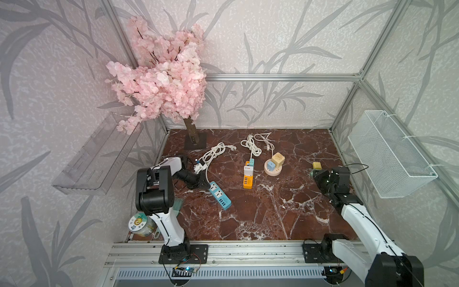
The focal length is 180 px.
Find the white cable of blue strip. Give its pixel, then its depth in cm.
(218, 149), 109.3 cm
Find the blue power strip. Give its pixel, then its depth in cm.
(225, 202), 86.9 cm
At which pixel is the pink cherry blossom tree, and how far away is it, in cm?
(167, 82), 59.1 cm
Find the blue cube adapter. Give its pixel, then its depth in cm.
(271, 166), 96.0 cm
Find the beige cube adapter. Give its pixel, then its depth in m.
(278, 159), 0.962 m
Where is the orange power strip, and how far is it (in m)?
(248, 181), 0.943 m
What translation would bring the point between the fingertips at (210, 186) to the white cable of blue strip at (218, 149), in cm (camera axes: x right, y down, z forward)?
1.9, -18.6, 18.1
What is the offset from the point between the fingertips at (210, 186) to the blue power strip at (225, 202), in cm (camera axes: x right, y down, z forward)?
8.2, 6.7, -4.3
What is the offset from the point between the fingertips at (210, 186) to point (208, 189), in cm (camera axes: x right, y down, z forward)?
-1.4, 2.0, 1.1
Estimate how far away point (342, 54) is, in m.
0.889
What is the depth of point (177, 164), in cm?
70.3
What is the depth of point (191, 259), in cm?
73.2
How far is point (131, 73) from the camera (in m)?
0.625
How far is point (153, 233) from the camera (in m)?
0.808
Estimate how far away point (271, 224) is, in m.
0.832
